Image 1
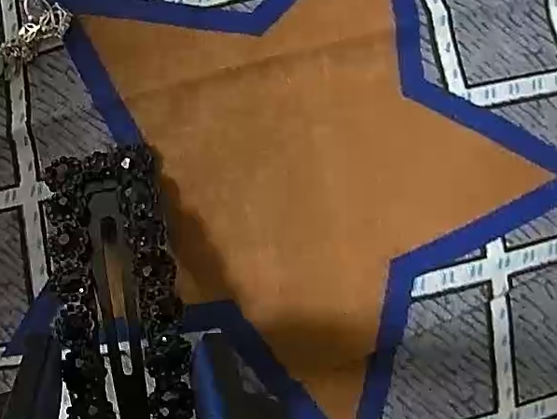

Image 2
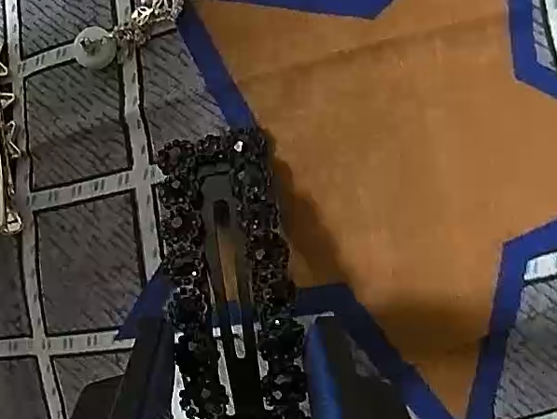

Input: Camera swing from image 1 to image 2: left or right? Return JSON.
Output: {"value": "left"}
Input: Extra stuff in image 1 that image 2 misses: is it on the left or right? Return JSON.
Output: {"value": "right"}
